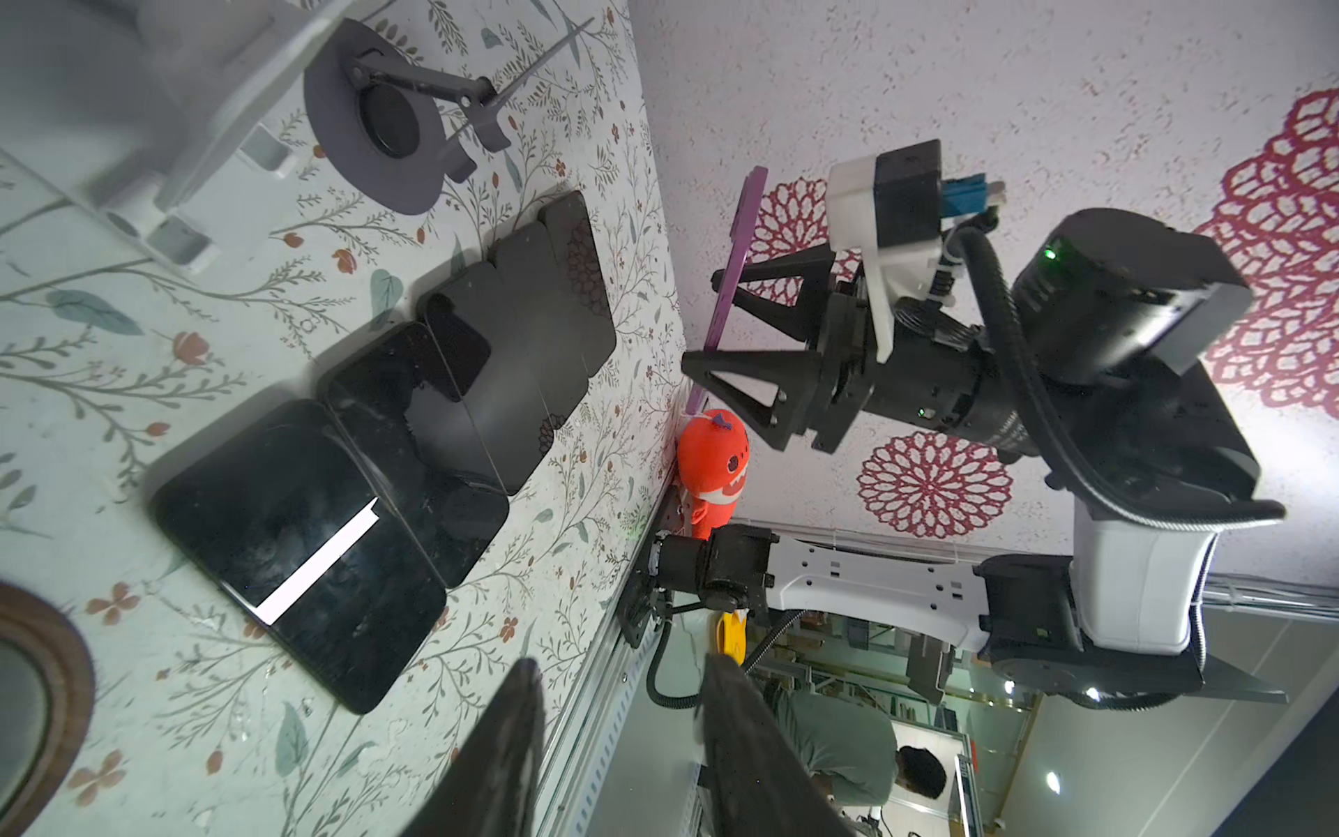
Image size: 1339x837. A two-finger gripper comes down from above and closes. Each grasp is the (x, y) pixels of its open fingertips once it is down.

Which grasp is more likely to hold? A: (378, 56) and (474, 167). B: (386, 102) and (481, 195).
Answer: A

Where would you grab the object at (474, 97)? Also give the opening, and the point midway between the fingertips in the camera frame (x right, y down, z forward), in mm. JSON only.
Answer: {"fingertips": [[398, 26], [476, 154]], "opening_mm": 58, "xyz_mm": [-94, -149, 235]}

